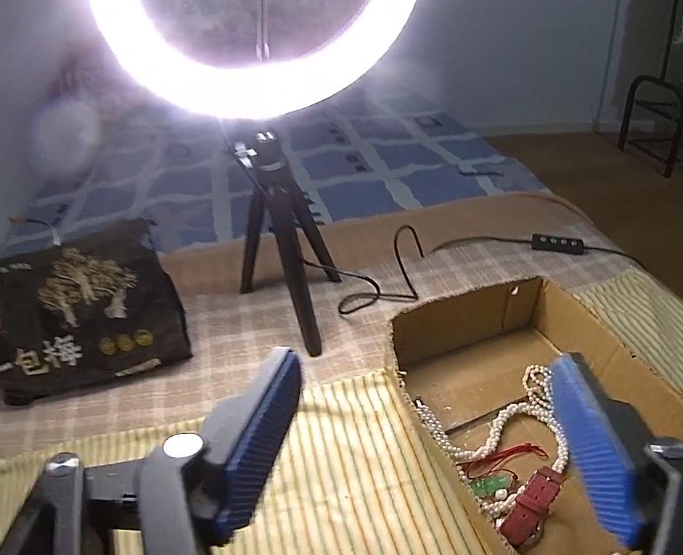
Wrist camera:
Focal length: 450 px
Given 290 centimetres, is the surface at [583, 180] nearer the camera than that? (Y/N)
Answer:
Y
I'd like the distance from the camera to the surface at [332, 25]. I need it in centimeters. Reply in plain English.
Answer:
Somewhere near 30.5 centimetres.
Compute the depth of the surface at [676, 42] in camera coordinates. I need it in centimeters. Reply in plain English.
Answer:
126.3 centimetres from the camera.
